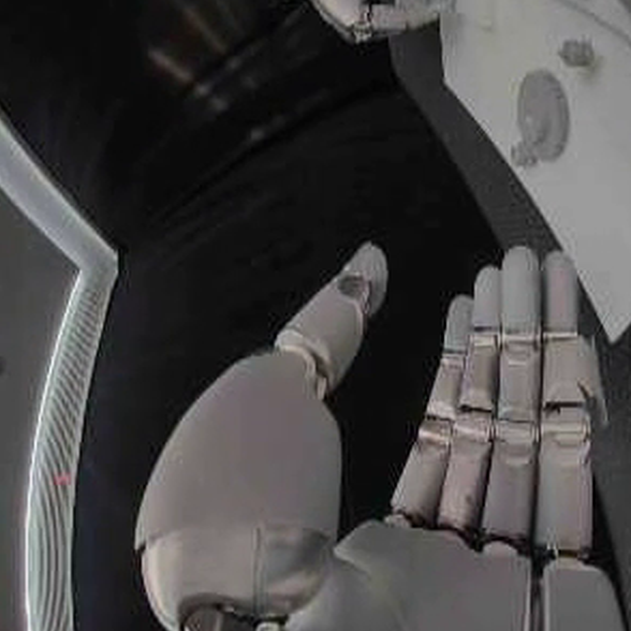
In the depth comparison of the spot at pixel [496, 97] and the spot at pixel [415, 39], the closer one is the spot at pixel [496, 97].
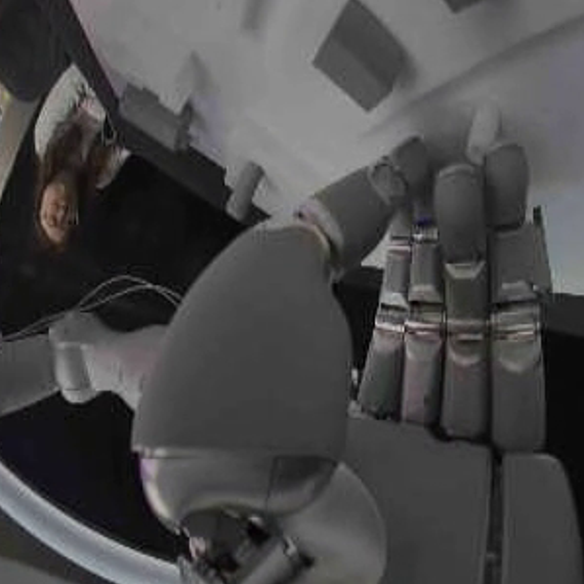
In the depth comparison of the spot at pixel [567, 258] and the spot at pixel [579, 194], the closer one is the spot at pixel [579, 194].
